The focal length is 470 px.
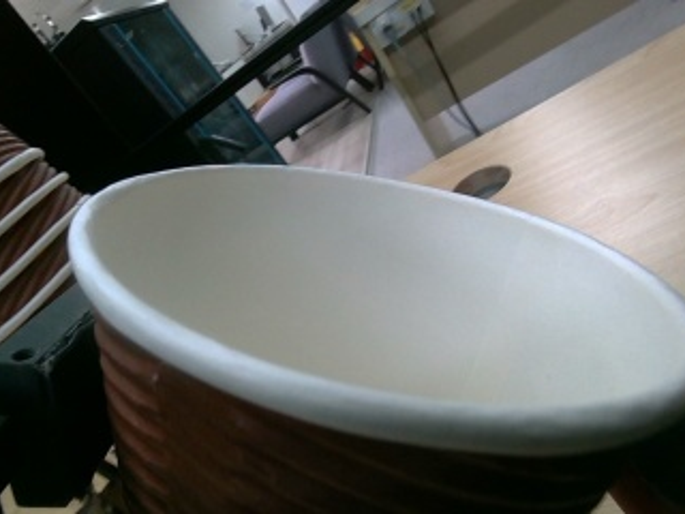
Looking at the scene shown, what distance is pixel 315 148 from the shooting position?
132.01 inches

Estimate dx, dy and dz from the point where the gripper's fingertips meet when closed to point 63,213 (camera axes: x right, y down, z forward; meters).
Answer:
(-0.116, -0.024, 0.070)

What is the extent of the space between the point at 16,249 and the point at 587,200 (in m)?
0.30

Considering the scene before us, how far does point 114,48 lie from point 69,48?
143 mm

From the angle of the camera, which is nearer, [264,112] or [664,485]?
[664,485]

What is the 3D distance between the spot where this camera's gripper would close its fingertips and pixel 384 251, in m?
0.01

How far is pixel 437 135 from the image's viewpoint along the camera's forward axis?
1581 millimetres

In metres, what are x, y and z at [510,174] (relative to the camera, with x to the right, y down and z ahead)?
(0.127, -0.063, 0.363)

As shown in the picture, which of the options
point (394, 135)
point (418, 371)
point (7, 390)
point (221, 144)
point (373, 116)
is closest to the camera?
point (7, 390)

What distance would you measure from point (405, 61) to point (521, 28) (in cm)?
32.4

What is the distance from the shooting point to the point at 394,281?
0.370ft

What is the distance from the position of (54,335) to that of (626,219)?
0.920ft

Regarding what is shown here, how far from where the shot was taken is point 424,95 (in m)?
1.45

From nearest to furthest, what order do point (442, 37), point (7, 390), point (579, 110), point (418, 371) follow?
point (7, 390) → point (418, 371) → point (579, 110) → point (442, 37)

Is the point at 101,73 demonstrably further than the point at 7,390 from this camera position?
Yes

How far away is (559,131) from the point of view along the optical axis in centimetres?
37.0

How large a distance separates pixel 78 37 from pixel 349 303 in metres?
1.61

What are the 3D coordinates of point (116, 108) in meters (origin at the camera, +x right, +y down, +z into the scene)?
(-0.713, -0.470, 1.417)

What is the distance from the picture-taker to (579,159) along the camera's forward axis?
12.88 inches

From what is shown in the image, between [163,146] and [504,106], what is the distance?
1512 millimetres

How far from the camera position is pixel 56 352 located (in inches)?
2.37

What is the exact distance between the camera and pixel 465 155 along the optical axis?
16.90 inches

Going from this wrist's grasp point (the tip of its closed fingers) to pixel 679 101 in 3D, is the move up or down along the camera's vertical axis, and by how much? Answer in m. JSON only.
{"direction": "up", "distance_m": 0.107}

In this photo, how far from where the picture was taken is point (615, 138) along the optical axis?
0.32 metres

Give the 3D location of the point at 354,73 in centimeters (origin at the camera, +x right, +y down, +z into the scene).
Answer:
(8.3, -138.4, 352.5)

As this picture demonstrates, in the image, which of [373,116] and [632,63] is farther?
[373,116]

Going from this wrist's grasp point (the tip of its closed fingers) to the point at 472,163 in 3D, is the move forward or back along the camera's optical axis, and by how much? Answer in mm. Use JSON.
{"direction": "forward", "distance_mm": 296}
